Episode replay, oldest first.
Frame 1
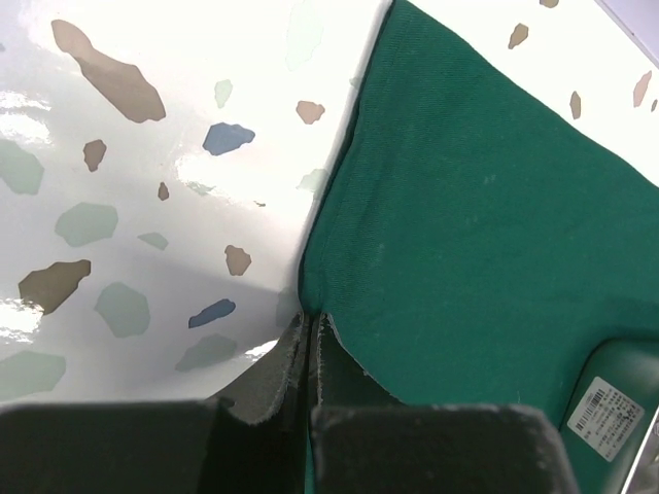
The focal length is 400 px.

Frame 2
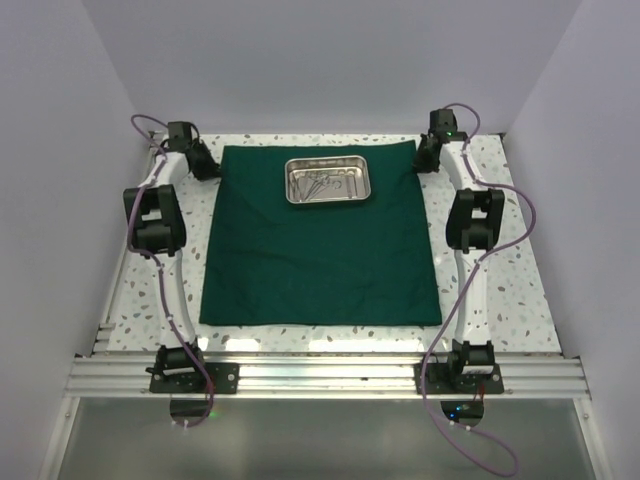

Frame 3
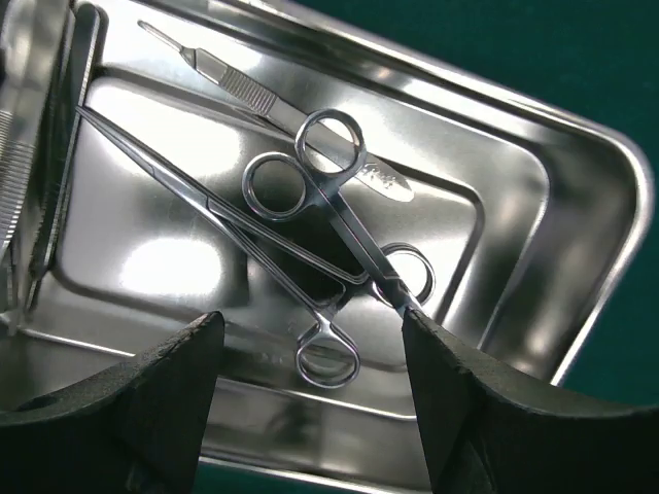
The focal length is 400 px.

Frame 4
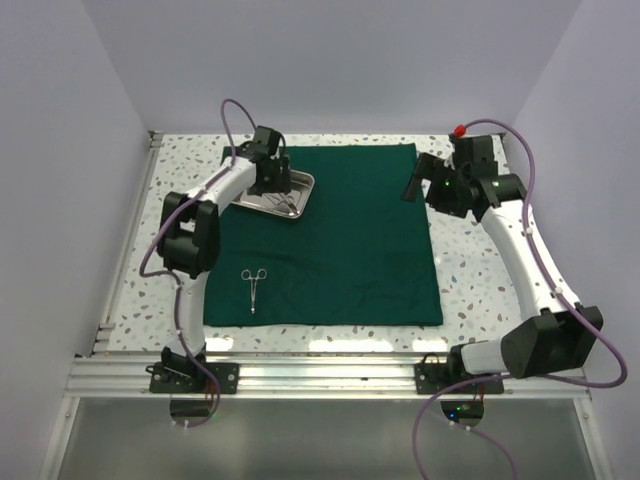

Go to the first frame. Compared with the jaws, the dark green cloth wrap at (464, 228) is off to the right.
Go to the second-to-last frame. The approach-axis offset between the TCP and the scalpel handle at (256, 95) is 3 inches.
